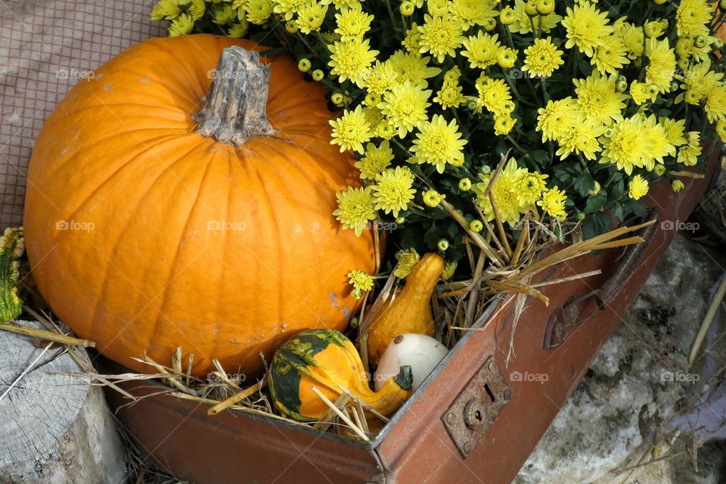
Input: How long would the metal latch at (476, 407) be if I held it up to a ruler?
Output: Around 8 cm, longest side.
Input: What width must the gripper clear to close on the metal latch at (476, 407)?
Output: My estimate is 4 cm.
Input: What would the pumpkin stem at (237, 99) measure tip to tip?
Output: Estimated 8 cm.
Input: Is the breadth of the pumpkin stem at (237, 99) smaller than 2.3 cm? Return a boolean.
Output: false
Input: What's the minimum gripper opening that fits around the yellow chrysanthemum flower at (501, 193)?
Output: Roughly 5 cm.
